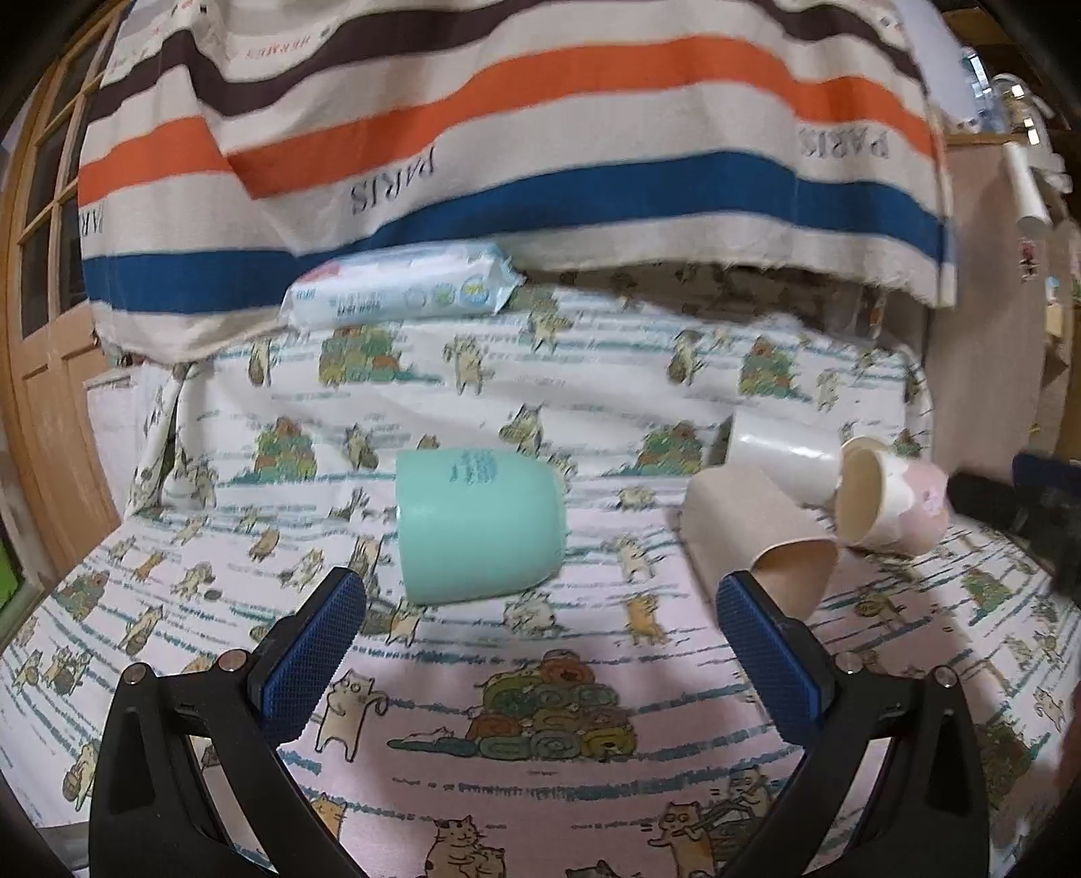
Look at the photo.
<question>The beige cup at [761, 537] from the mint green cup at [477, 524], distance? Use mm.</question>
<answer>148 mm</answer>
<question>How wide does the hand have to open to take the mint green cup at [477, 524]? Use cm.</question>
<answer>8.9 cm</answer>
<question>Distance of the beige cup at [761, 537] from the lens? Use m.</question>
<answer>0.193 m</answer>
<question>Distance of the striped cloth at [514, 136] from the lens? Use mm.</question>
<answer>320 mm</answer>
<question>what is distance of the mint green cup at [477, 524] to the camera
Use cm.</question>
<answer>20.4 cm</answer>
